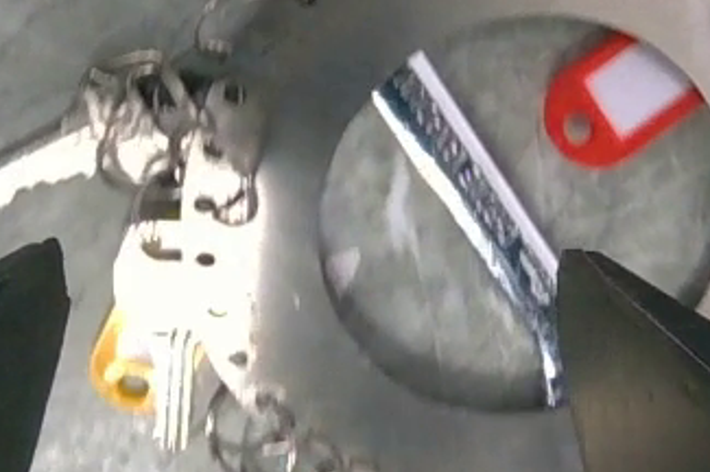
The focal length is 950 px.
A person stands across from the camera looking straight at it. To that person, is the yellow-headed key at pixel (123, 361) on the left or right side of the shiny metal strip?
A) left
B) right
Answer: B) right
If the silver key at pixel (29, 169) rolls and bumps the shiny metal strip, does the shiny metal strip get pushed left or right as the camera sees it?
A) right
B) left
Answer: A) right
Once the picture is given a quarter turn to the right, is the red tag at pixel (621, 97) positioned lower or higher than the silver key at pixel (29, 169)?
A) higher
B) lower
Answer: B) lower
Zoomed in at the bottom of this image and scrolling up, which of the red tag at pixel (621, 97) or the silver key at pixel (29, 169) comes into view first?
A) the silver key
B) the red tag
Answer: A) the silver key
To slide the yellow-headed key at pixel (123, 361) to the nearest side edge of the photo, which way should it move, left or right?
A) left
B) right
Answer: A) left
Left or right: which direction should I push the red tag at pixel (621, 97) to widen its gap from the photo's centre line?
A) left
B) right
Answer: B) right
